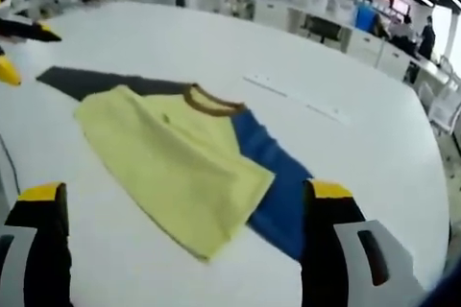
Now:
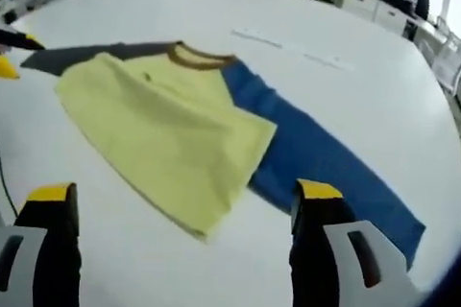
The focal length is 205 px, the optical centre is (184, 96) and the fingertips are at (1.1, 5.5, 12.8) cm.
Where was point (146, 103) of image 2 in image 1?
[164, 143]
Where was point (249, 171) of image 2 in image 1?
[248, 211]
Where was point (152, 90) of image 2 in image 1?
[169, 132]
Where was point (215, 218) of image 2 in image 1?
[217, 246]
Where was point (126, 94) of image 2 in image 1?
[145, 132]
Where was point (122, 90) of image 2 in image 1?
[142, 128]
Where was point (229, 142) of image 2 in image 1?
[233, 187]
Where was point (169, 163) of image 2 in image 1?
[181, 199]
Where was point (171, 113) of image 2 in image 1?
[186, 156]
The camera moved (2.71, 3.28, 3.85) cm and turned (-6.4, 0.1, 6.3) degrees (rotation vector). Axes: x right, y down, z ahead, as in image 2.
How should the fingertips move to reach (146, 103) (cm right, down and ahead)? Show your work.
In image 1: (164, 143)
Lens distortion: small
Without the rotation = (164, 143) rotated by (6.4, -0.1, -6.3) degrees = (168, 121)
Disparity in x = 168 - 146 = 22 px
Pixels from centre = 168 - 184 = -16 px
Depth = (focal length * move right - pixels from centre * move ahead) / disparity = (205 * 2.71 - (-16) * 3.85) / 22 = (555.55 - (-61.6)) / 22 = 617.15 / 22 = 28.1 cm
Right of the camera = (x - centre x) * depth / focal length = (146 - 184) * 28.1 / 205 = -5.2 cm
Down from the camera = (y - centre y) * depth / focal length = (103 - 96) * 28.1 / 205 = 1.0 cm
Offset = (right, down, depth) - fingertips = (-5.2, 1.0, 28.1) - (1.1, 5.5, 12.8) = (-6.3, -4.5, 15.3) cm
Is that point where the fingertips would close? no
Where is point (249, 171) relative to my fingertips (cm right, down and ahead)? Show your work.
In image 1: (248, 211)
Lens distortion: too large to triangulate
Depth by eye ≈ 18.9 cm
Right of the camera ≈ 6.5 cm
Down from the camera ≈ 7.5 cm
Offset = (right, down, depth) - fingertips = (6.5, 7.5, 18.9) - (1.1, 5.5, 12.8) = (5.4, 2.0, 6.1) cm
Is that point where the fingertips would close? no
